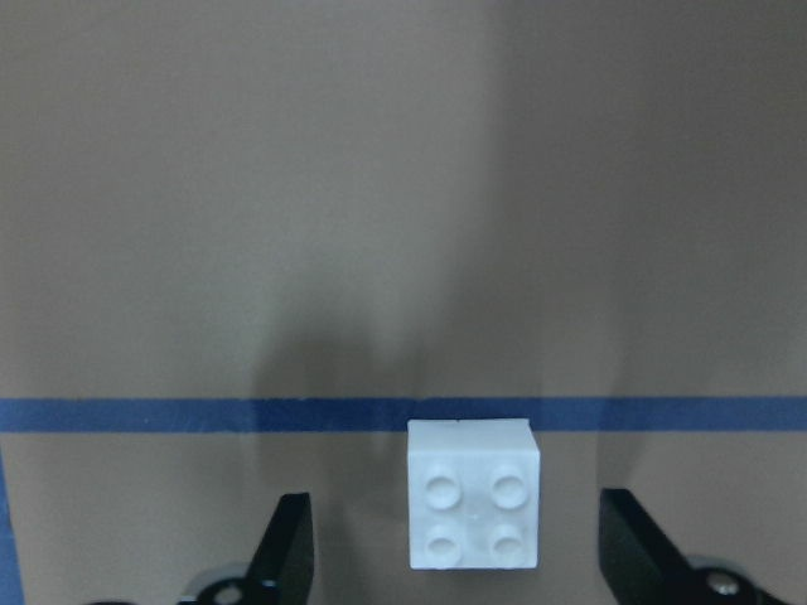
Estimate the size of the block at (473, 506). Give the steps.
Physical size ≈ 3.6 cm
Edges: (472, 420), (474, 568)
Apparent size = √((474 - 472)² + (568 - 420)²) = 148 px
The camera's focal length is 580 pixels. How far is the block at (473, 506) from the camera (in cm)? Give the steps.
Distance from the camera = focal length · physical size / apparent size = 580 · 3.6 / 148 = 14.1 cm
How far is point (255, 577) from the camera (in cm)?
11.3
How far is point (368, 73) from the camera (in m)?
0.14
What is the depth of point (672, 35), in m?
0.14
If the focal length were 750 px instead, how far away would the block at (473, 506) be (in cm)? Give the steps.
Distance from the camera = focal length · physical size / apparent size = 750 · 3.6 / 148 = 18.2 cm
